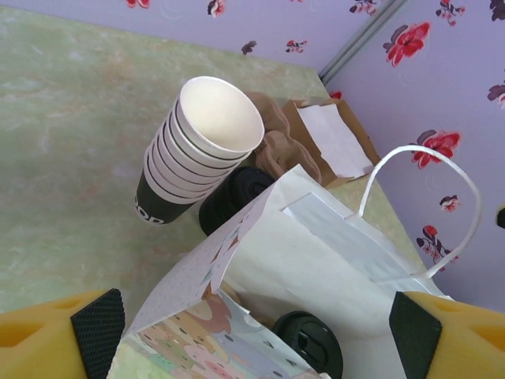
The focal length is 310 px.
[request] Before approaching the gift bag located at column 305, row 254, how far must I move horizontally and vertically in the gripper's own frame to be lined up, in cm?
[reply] right 4.7 cm / down 12.6 cm
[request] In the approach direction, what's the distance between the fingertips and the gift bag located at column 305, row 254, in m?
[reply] 0.160 m
